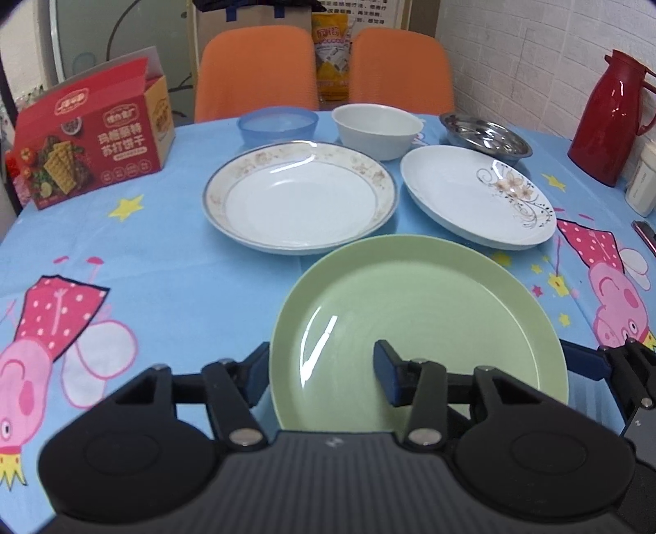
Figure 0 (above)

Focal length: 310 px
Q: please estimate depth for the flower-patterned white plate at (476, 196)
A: 32.2 cm
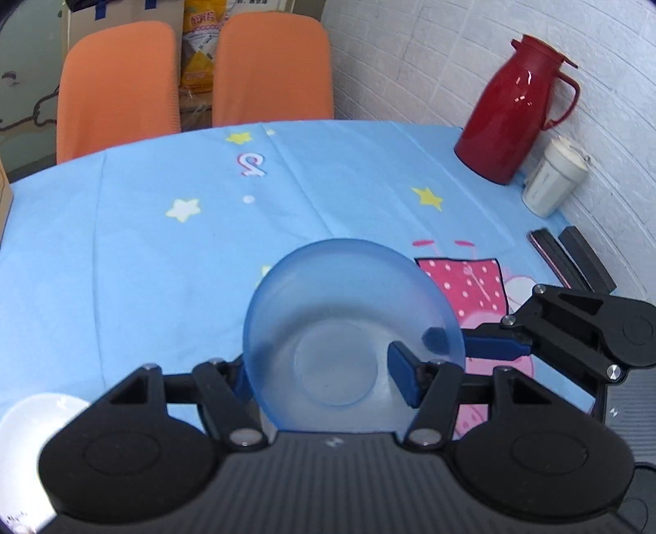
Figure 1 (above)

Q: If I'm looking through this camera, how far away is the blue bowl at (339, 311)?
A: 13.8 cm
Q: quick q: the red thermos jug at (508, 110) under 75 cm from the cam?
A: yes
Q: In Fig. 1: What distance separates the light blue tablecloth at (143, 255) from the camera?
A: 24.9 cm
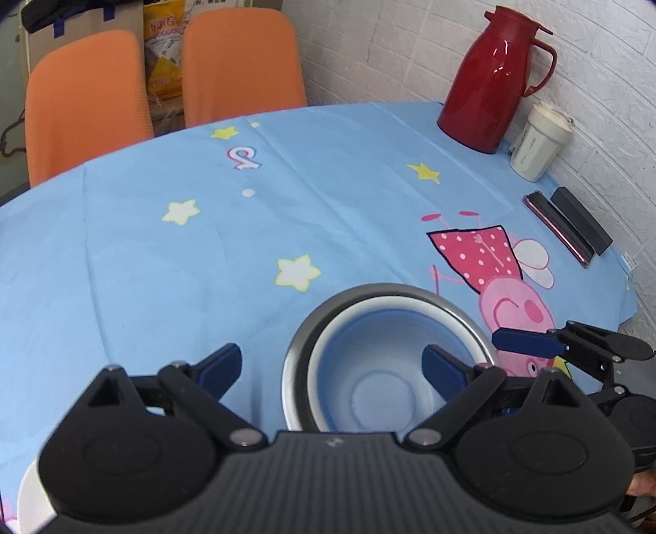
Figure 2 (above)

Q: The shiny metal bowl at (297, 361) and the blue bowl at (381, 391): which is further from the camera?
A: the blue bowl
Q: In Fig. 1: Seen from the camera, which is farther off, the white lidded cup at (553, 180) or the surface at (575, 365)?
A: the white lidded cup at (553, 180)
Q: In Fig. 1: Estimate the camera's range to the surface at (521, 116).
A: 41.2 cm
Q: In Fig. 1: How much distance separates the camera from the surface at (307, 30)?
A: 70.6 cm
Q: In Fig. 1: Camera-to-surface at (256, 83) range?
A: 73.3 cm
